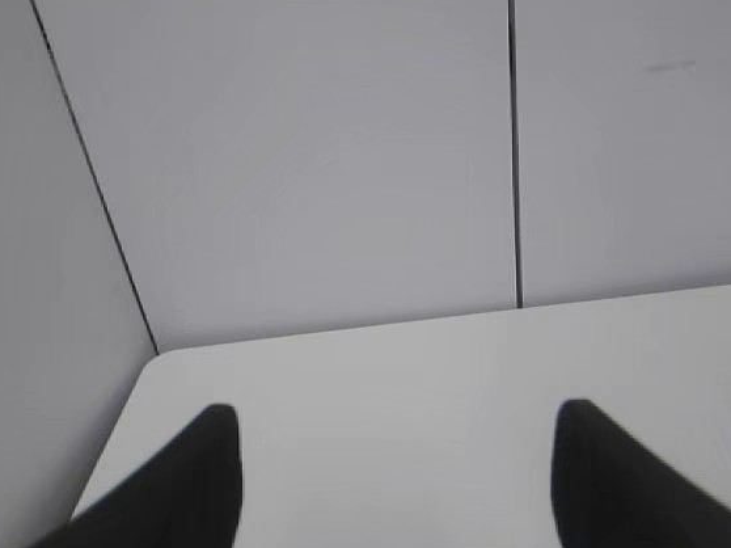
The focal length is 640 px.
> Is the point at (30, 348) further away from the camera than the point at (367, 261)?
no
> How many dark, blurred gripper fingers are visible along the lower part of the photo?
Two
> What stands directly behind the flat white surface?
A grey panelled wall
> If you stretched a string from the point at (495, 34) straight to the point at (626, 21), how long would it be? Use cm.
~10.4 centimeters
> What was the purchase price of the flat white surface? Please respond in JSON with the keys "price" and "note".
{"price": null, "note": "The price cannot be determined from the photo."}
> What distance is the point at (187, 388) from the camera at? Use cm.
~62.1 centimeters
